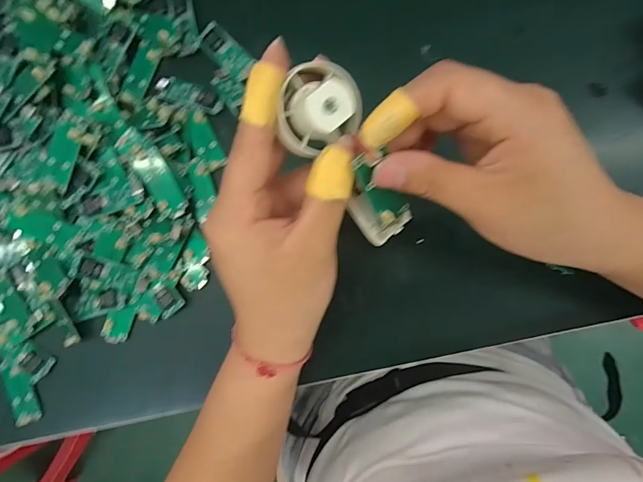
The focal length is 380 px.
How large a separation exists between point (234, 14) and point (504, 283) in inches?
11.49

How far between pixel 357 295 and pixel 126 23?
10.87 inches

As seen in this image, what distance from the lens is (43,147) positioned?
0.841ft

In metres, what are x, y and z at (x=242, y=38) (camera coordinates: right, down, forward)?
(-0.059, -0.152, 0.282)

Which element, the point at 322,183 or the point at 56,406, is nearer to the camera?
the point at 322,183

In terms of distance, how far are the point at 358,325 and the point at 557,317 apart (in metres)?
0.149

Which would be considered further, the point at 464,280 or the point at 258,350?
the point at 464,280

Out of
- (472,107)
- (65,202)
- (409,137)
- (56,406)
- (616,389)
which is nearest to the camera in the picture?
(472,107)

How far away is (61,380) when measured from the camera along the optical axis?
295 mm

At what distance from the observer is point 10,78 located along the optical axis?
0.828 ft

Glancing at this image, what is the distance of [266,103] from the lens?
15.2 cm

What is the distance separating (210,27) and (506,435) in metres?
0.355

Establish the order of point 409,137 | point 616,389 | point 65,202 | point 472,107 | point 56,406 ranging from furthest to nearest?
point 616,389, point 56,406, point 65,202, point 409,137, point 472,107

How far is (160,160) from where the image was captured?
10.57 inches

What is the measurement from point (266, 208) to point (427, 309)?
198mm

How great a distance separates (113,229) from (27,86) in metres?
0.112

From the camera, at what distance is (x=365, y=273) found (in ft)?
1.066

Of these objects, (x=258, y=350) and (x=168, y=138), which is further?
(x=168, y=138)

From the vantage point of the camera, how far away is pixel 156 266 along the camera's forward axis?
277 millimetres

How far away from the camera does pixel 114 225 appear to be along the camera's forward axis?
0.263 metres

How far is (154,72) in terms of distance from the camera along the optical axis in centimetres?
28.6

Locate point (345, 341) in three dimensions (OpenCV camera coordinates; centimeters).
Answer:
(2.0, 8.4, 31.4)

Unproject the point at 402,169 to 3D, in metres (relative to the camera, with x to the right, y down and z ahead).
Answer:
(0.035, -0.031, 0.164)
